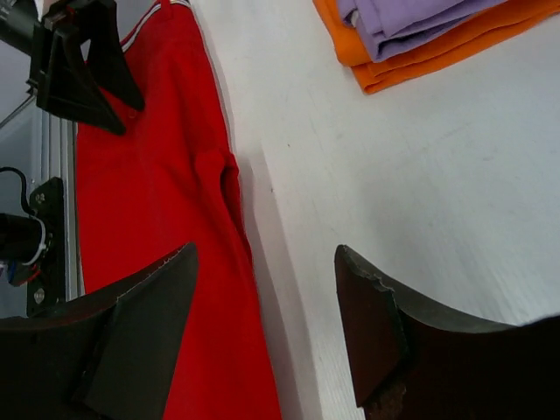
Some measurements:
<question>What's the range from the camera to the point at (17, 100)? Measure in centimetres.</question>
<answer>63.7</answer>
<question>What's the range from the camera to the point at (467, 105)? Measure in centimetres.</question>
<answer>26.7</answer>
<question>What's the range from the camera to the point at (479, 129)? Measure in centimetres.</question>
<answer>25.9</answer>
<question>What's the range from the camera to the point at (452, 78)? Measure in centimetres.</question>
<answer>27.7</answer>
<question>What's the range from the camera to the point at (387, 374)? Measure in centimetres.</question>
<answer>8.3</answer>
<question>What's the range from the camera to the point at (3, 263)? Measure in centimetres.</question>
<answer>53.1</answer>
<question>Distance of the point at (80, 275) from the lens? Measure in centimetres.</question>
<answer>44.3</answer>
